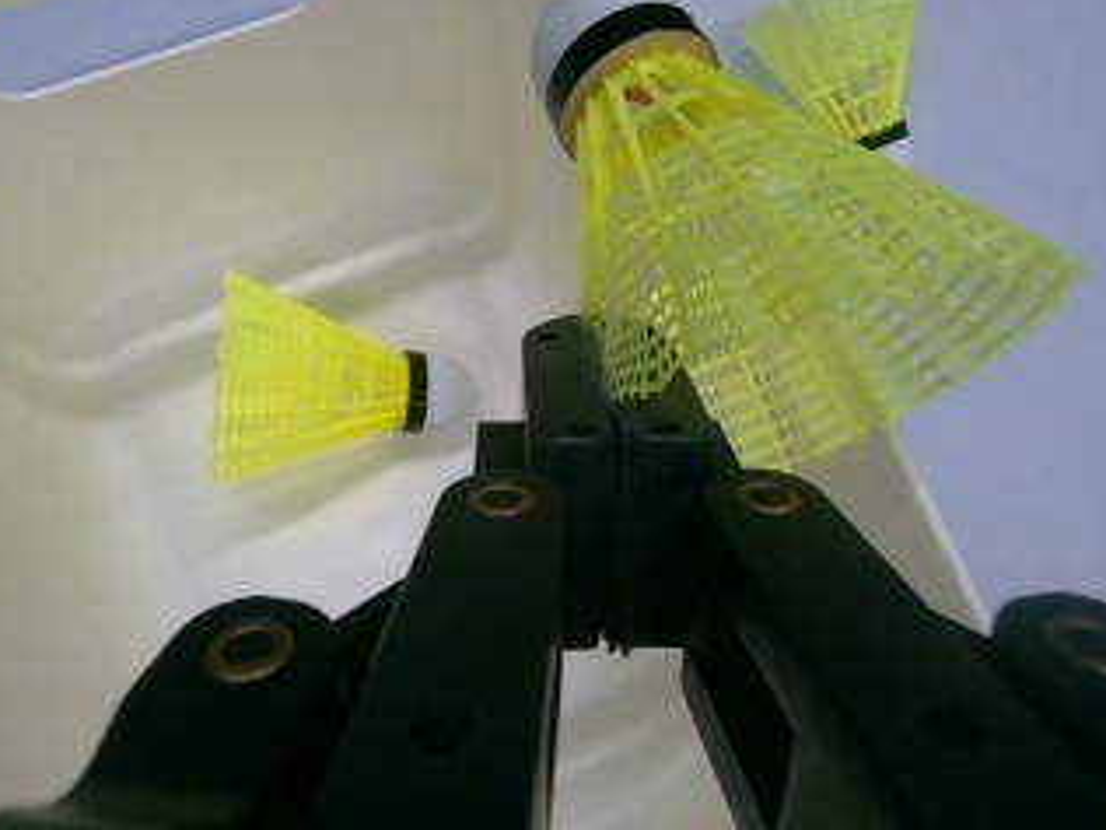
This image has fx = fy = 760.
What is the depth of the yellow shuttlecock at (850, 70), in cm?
26.8
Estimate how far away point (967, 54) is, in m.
0.317
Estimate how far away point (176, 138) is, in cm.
21.3
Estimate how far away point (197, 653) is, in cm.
6.1
